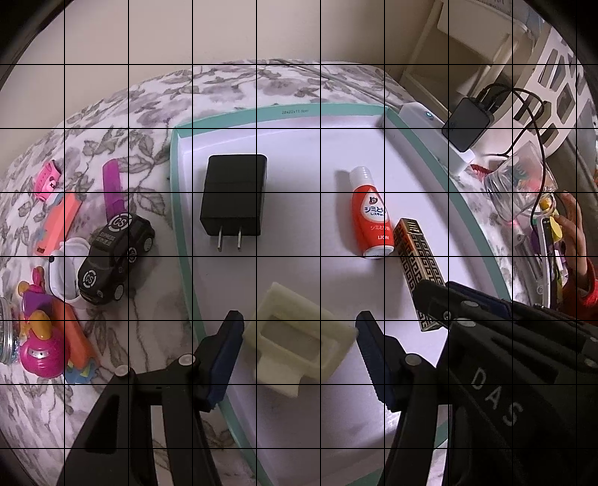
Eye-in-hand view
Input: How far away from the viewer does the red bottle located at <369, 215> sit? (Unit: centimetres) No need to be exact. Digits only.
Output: 15
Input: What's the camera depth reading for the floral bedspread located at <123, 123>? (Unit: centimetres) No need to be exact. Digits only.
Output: 19
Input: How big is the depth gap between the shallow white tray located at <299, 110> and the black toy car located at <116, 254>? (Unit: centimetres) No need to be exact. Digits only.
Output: 8
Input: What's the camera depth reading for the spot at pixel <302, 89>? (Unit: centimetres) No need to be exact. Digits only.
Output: 25
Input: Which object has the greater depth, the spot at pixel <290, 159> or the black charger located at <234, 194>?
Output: spot at pixel <290, 159>
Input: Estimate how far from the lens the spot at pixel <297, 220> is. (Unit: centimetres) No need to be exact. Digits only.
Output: 17
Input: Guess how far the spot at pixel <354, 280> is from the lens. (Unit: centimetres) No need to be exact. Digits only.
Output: 15
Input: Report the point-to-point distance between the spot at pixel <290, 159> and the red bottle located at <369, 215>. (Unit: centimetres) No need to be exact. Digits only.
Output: 9
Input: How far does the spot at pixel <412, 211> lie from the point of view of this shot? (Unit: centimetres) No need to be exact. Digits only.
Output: 19
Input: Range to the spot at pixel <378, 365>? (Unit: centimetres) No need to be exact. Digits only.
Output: 8
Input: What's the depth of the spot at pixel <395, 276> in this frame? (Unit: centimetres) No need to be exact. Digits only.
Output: 16
